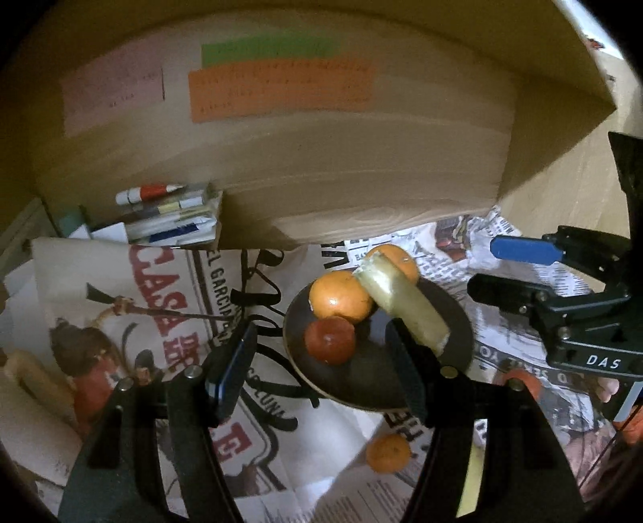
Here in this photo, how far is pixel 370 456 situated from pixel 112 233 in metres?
0.259

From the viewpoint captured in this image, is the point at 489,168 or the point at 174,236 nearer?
the point at 174,236

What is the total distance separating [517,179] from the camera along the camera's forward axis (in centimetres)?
34.2

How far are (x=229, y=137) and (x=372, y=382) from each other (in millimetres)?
282

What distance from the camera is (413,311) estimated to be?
0.667 ft

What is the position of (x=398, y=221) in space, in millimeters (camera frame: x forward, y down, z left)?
(371, -60, -120)

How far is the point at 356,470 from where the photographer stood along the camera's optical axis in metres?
0.137

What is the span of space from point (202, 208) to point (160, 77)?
160mm

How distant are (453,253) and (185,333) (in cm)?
39.5

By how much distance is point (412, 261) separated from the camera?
0.262 meters

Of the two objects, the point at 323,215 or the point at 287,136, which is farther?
the point at 323,215

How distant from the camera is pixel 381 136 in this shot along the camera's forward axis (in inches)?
11.13

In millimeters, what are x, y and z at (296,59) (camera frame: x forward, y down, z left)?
(199, -213, 27)

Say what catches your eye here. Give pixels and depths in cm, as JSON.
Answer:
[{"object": "red-and-white tube", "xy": [149, 192], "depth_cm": 21.6}, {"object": "wooden back panel", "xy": [361, 181], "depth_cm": 31.4}, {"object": "dark round plate", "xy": [458, 322], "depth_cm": 23.3}, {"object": "newspaper", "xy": [169, 305], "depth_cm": 18.2}, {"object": "red fruit", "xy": [329, 340], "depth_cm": 19.0}]

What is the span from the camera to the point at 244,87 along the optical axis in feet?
0.670

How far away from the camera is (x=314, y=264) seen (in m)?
0.329

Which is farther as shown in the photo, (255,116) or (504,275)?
(504,275)

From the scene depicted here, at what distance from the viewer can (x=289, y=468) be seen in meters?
0.138
